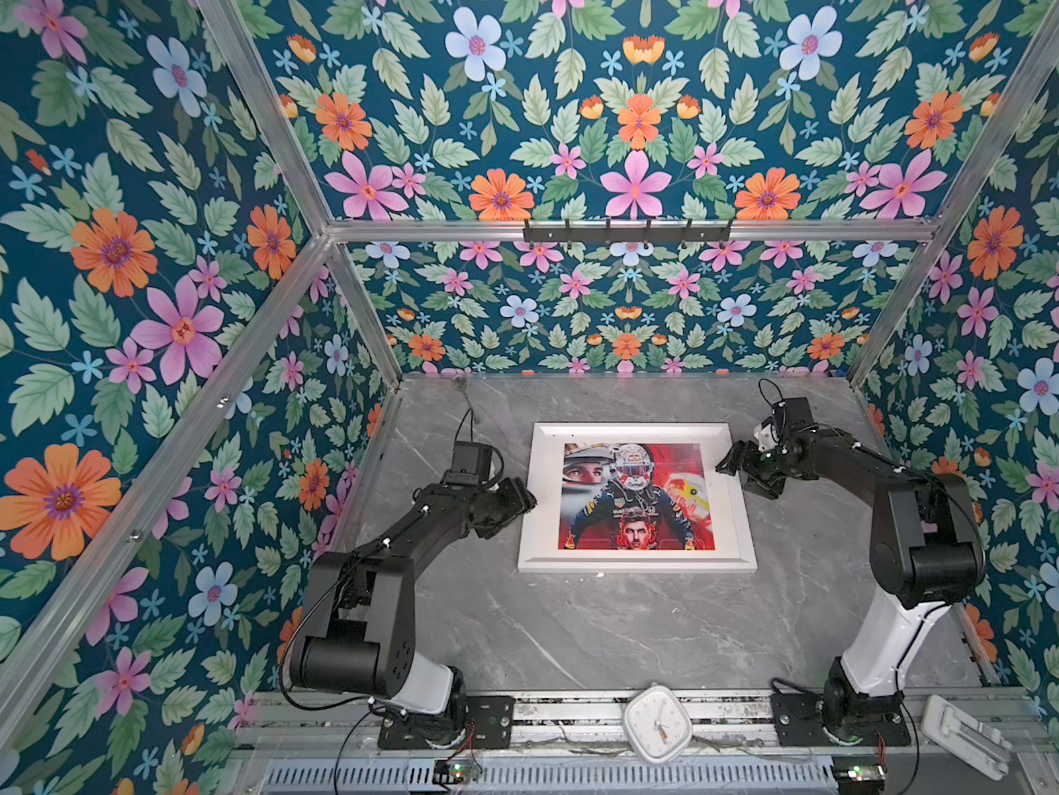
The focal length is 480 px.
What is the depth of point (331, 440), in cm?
100.5
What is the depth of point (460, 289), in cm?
107.0
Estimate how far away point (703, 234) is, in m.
0.931
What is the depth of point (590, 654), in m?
0.820
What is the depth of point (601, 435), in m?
1.119
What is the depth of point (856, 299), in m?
1.091
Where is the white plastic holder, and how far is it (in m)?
(946, 723), 0.728 m
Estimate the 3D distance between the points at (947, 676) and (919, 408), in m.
0.514
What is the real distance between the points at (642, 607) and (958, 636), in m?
0.546
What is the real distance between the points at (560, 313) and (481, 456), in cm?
47.6
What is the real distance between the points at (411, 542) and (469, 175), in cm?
67.5
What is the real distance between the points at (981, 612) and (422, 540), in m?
0.968
